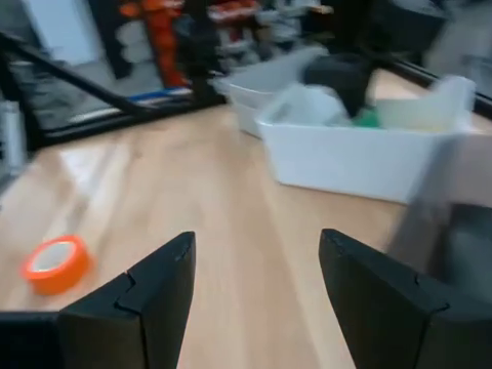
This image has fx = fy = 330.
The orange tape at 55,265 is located 11.1 inches from the end effector's fingertips.
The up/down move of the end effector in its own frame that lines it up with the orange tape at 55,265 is 5.1 inches down.
